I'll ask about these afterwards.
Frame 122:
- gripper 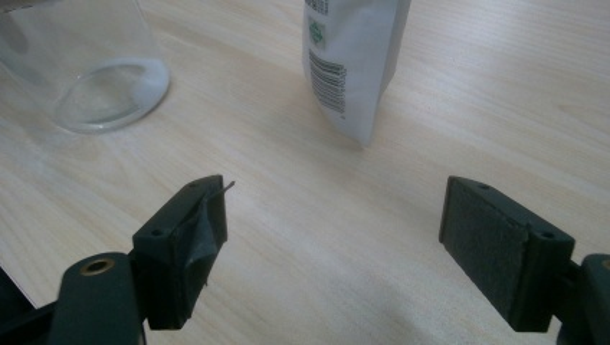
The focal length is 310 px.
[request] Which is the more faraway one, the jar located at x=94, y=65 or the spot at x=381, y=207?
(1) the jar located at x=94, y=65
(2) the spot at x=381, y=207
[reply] 1
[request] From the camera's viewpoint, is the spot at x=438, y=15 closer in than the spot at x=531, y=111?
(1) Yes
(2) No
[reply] 2
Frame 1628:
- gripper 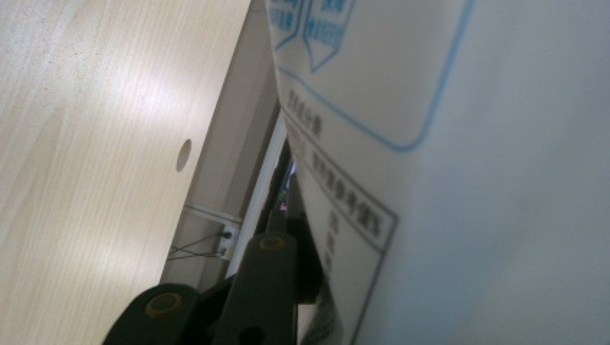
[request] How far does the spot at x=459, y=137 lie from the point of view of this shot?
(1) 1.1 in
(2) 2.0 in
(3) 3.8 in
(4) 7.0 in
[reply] 2
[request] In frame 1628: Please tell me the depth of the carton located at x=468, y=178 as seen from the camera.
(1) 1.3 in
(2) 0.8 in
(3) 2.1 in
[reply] 3
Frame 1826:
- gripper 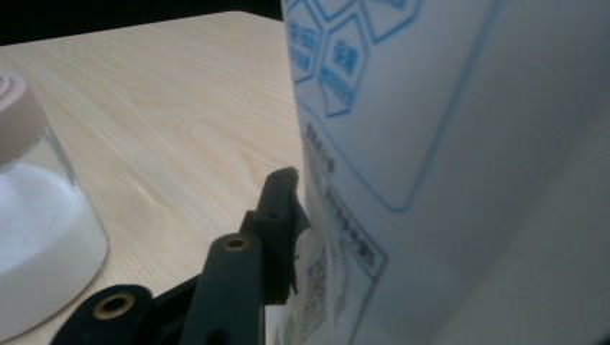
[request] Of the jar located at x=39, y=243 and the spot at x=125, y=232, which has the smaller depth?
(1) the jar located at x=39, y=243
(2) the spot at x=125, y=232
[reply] 1
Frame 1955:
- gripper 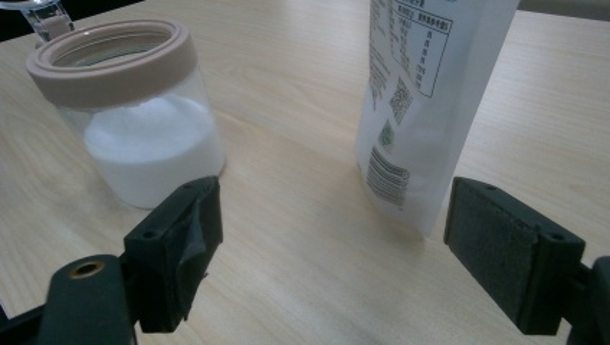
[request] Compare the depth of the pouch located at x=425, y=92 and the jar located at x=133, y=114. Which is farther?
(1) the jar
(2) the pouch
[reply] 1
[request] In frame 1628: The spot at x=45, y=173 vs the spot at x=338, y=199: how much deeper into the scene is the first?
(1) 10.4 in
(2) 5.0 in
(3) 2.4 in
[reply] 2
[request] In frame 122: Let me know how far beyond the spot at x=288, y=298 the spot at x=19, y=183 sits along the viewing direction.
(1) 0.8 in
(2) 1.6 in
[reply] 2
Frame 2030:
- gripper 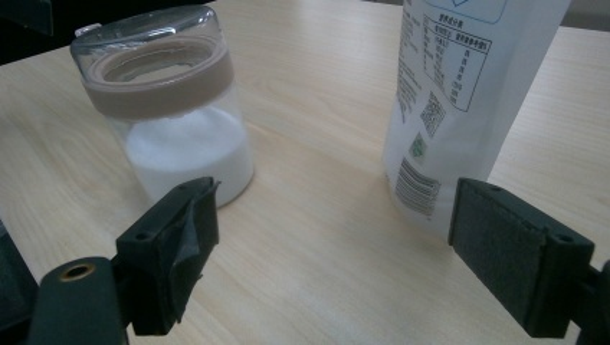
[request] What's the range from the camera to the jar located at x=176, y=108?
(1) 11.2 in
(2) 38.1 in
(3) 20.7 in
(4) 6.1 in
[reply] 4
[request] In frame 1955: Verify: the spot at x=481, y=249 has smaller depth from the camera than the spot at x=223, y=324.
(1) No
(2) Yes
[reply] 2
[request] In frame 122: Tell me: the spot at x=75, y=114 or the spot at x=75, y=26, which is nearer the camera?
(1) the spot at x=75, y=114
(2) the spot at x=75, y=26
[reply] 2
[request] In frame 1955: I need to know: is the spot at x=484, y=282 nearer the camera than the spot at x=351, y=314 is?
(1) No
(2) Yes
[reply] 2
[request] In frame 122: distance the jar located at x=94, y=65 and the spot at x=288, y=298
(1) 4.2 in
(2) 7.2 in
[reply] 2
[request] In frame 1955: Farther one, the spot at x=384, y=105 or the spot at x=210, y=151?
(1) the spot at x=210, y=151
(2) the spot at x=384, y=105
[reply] 1
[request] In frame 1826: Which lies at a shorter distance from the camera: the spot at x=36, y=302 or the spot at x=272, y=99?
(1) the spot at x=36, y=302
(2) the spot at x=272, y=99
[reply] 1
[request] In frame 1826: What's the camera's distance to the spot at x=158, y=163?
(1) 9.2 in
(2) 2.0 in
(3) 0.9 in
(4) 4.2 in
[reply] 1
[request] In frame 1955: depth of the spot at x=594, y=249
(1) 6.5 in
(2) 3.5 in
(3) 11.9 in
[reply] 1
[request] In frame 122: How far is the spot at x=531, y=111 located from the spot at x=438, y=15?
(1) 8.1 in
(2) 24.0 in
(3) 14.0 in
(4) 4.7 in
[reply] 4
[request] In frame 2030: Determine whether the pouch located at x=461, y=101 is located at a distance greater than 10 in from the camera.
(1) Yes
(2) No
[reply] 2
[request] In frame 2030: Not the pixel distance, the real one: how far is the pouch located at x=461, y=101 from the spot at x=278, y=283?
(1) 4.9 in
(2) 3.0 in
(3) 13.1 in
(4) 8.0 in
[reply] 1
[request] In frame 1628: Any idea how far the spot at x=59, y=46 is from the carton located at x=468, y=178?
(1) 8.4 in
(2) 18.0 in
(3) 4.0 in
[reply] 1
